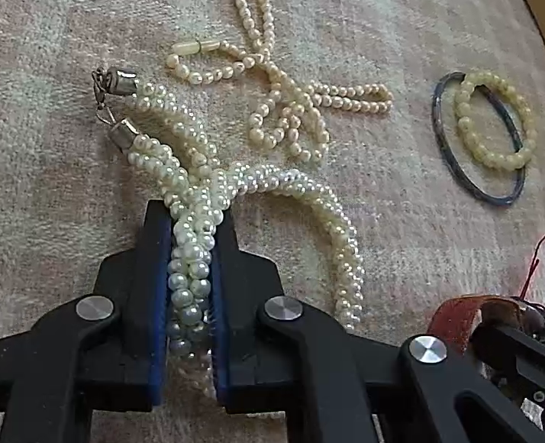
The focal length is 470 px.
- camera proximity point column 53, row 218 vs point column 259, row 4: point column 53, row 218
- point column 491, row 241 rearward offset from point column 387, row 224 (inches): 1.2
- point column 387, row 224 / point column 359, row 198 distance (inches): 0.6
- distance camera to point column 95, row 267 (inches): 4.5
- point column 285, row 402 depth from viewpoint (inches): 3.1
